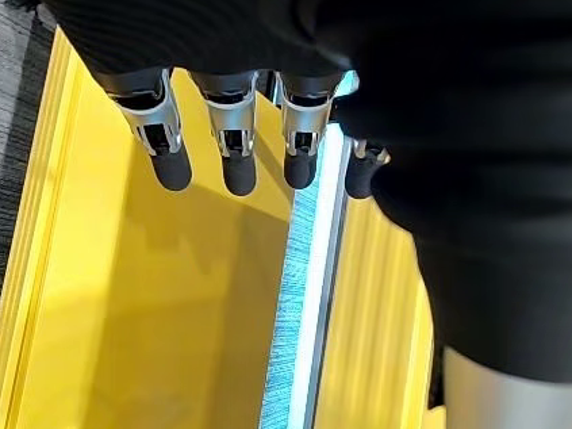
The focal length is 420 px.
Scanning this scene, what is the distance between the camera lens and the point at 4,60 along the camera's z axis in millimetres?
514

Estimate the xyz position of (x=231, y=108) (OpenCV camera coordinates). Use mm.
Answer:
(-19, -36, 152)

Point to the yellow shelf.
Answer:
(145,374)

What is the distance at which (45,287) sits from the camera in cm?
37.6

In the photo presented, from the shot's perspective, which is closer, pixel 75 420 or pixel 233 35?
pixel 233 35

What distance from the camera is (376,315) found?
177 mm

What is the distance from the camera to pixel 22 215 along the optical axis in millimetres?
387

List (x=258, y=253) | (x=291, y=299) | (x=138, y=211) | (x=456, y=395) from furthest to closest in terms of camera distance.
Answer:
(x=291, y=299), (x=258, y=253), (x=138, y=211), (x=456, y=395)

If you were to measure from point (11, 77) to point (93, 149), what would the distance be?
0.195m

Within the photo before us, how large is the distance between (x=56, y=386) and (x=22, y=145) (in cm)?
30.8

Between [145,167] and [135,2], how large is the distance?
425 millimetres

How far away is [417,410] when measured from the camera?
6.44 inches

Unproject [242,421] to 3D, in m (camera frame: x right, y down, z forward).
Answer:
(-0.070, 0.339, 0.652)

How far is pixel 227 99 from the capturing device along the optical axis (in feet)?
0.483

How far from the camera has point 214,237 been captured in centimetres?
58.4

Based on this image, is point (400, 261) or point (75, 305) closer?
point (400, 261)

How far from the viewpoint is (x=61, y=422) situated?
38.2 centimetres

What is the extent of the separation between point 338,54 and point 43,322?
1.329ft
